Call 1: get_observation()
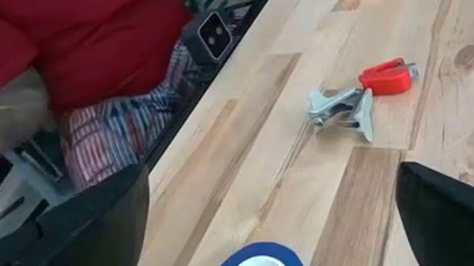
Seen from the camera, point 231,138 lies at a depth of 0.397 metres.
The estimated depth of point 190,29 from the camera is 0.457 metres.
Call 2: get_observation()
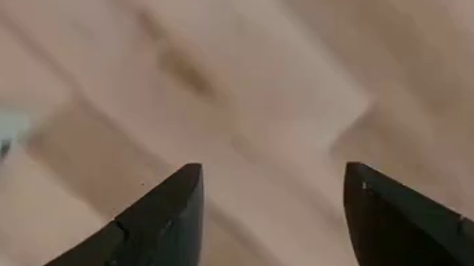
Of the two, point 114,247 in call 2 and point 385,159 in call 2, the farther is point 385,159 in call 2.
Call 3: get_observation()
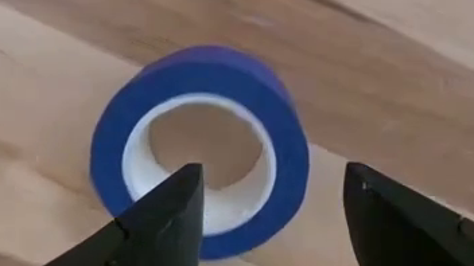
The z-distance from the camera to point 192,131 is 0.147 metres.
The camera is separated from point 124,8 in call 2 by 0.191 metres.
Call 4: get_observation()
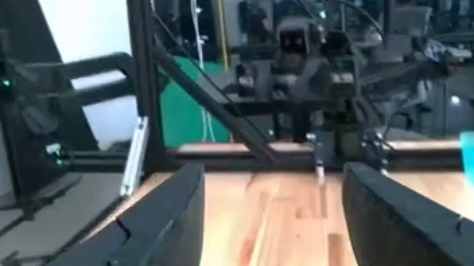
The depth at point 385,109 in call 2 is 0.204 metres.
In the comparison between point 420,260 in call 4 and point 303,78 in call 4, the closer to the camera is point 420,260 in call 4.
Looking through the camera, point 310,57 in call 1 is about 0.432 metres away.
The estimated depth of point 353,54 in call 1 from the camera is 0.405 metres.
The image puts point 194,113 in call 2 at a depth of 0.203 metres.
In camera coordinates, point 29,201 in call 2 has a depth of 0.212 metres.
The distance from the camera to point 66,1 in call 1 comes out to 0.612 metres.
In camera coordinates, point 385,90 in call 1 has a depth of 0.348 metres.
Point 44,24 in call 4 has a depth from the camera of 2.683 metres.
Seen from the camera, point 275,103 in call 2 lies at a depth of 0.202 metres.
